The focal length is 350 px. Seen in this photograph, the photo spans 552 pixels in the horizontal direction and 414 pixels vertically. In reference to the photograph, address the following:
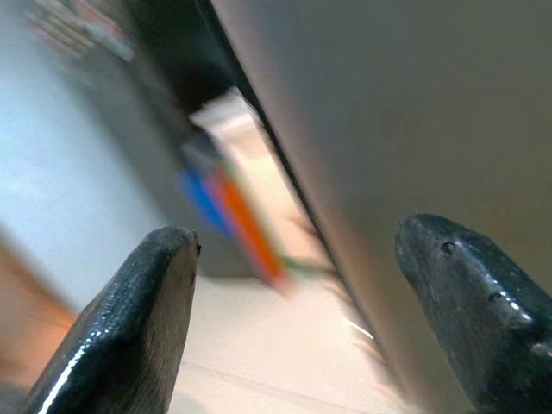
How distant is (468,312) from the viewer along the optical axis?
0.07 metres

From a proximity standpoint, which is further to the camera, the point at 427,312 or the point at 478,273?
the point at 427,312

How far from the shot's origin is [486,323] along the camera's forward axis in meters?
0.06

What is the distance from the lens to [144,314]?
62mm

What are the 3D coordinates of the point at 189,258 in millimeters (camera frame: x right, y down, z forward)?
(-22, 14, 89)

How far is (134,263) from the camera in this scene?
72 millimetres

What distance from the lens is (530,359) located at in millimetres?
57

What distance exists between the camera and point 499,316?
2.41 inches

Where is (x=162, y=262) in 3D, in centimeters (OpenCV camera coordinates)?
(-2.4, 1.2, 7.2)

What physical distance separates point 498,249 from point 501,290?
14 mm

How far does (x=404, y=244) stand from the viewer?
0.10 metres

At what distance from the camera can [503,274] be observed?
6.5 centimetres

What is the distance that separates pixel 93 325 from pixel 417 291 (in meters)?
0.08

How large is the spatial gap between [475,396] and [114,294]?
0.07 metres

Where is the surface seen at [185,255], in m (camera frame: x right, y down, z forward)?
(-0.022, 0.013, 0.086)

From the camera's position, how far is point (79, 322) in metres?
0.06
